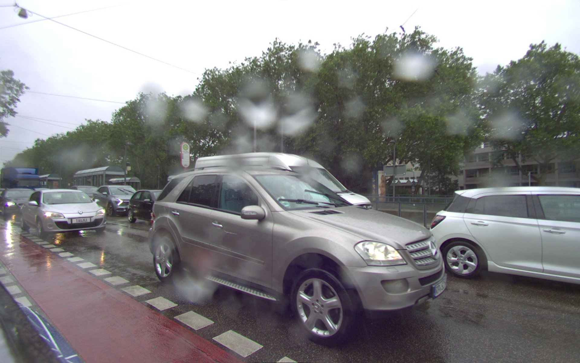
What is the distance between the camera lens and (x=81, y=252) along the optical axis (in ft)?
30.2

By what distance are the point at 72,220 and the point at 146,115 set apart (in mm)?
56684

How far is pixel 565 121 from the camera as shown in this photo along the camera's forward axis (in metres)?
38.1

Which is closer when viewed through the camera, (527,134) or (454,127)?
(454,127)

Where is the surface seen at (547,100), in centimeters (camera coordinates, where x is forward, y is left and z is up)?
(3720, -3236, 963)

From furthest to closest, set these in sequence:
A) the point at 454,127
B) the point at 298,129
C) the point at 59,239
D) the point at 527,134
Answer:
the point at 527,134 → the point at 298,129 → the point at 454,127 → the point at 59,239

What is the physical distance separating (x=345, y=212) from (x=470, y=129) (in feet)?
110

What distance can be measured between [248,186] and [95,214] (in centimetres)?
825

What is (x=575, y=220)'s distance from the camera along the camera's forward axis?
4098 millimetres

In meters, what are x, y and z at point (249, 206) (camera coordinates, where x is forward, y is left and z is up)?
(3.54, 0.42, -0.30)

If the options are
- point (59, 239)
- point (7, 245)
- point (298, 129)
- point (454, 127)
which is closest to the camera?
point (7, 245)

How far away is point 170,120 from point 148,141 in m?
5.05

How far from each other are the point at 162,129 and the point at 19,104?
2065 centimetres

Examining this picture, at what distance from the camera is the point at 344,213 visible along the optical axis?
344 centimetres

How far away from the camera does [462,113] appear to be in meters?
29.8

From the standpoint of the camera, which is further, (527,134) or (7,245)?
(527,134)

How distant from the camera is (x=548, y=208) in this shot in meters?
4.38

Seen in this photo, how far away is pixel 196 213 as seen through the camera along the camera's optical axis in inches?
163

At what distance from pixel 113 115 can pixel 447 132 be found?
71.4 meters

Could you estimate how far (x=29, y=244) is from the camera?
797cm

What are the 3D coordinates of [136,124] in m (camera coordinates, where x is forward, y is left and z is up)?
(64.06, 31.59, 11.62)

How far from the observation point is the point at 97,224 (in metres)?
9.58

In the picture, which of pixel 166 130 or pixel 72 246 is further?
pixel 166 130
